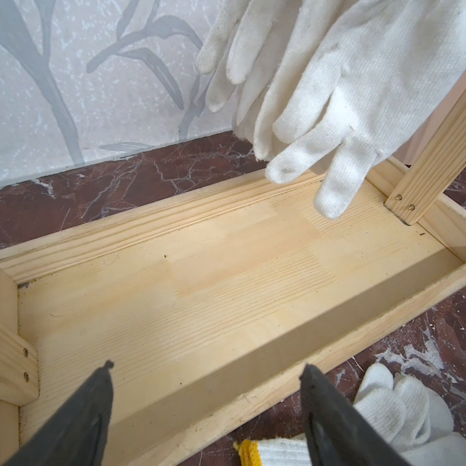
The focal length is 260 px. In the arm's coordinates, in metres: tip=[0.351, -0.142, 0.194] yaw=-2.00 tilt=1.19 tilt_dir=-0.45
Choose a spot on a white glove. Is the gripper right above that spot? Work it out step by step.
White glove: pixel (394, 54)
Spot straight below the gripper: (199, 428)
Error right in the image ≈ 0.124 m
Error up in the image ≈ 0.170 m
Image right, in the arm's axes = (cos(yaw), sin(yaw)) = (cos(-2.00), sin(-2.00)) = (-0.416, -0.909)
Image up, in the arm's axes = (-sin(yaw), cos(yaw)) = (0.909, -0.416)
Move = error right × image right + error up × image up = 0.124 × (-0.416, -0.909) + 0.170 × (0.909, -0.416) = (0.103, -0.183) m
Target = tip + move = (0.351, -0.142) + (0.103, -0.183) = (0.454, -0.325) m
Length of the move = √(0.103² + (-0.183)²) = 0.210 m
Lined up (within 0.02 m)? 0.210 ≥ 0.02, so no
